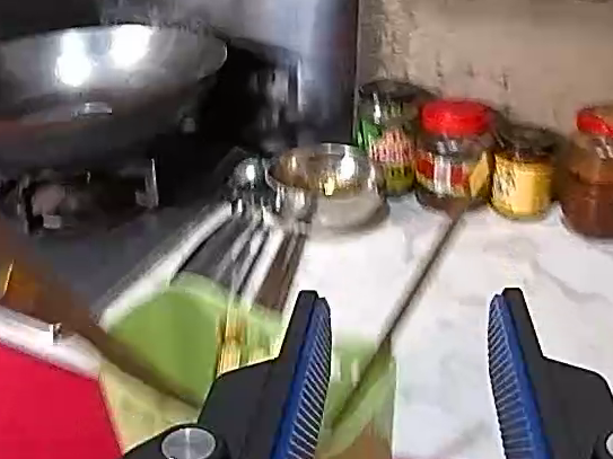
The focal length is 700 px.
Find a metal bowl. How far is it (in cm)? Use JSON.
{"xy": [324, 187], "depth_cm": 71.8}
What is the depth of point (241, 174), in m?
0.78
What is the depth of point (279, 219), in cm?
71.7
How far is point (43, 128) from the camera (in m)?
0.54
